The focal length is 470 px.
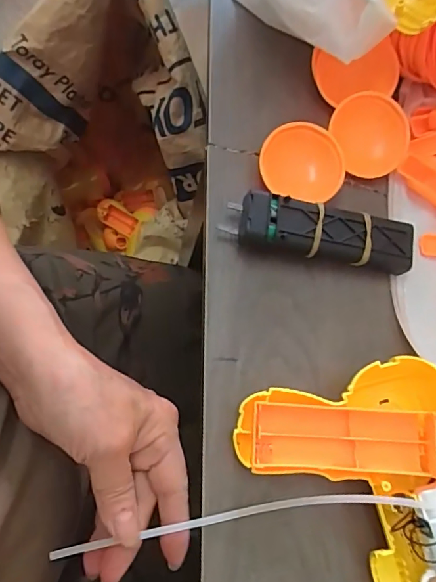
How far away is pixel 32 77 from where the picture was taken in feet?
1.76

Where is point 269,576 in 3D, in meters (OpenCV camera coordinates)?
(0.028, 0.154, 0.251)

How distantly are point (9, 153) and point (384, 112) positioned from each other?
45.6cm

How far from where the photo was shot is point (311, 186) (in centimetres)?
29.1

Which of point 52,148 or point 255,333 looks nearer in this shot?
point 255,333

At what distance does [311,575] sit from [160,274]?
271 millimetres

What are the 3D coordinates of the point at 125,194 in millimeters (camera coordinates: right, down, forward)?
(-174, -180, 872)

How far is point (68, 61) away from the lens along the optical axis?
53.4cm

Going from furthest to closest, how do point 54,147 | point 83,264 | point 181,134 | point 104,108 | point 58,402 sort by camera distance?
point 104,108 → point 54,147 → point 181,134 → point 83,264 → point 58,402

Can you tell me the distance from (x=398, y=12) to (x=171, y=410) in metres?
0.28

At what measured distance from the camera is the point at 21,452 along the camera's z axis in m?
0.26

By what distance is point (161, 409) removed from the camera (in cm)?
25.5

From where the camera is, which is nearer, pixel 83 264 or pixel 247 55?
pixel 247 55

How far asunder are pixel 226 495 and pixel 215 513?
0.43 inches

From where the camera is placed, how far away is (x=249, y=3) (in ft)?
1.08

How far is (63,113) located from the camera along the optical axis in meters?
0.58

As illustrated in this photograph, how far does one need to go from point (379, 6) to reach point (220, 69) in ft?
0.36

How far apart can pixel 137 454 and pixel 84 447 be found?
0.03 meters

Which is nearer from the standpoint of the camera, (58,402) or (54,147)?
(58,402)

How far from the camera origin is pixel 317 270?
29.6cm

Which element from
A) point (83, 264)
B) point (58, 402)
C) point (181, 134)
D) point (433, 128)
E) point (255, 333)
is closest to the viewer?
point (58, 402)

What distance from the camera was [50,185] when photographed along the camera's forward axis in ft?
2.05

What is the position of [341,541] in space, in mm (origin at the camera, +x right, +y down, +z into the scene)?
(67, 136, 253)
